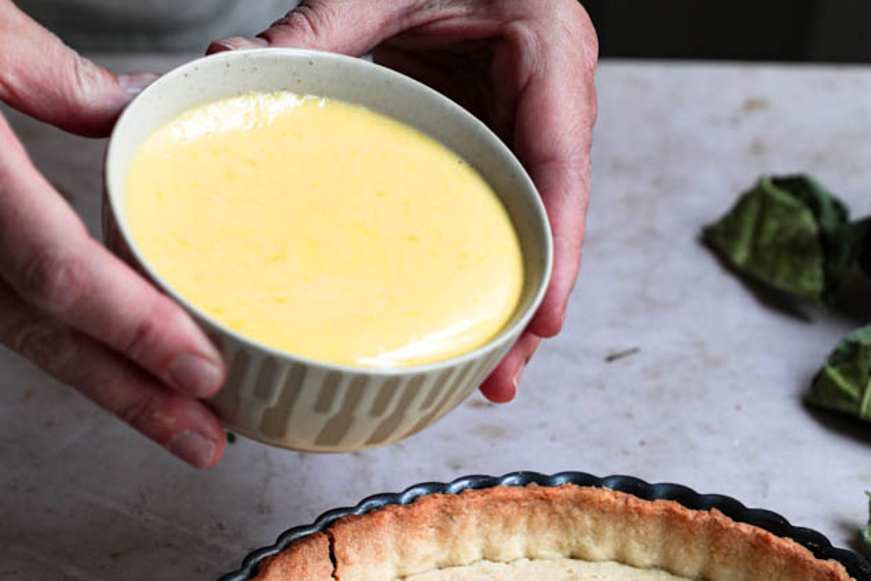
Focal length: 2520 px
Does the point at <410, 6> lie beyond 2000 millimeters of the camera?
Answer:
no
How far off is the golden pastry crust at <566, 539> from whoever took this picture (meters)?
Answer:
0.824 meters
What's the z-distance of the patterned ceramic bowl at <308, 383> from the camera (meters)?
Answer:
0.667 meters
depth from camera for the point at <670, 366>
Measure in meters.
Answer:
0.950 meters
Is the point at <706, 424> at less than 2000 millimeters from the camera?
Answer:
yes
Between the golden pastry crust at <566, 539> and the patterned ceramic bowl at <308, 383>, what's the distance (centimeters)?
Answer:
17.7 centimeters
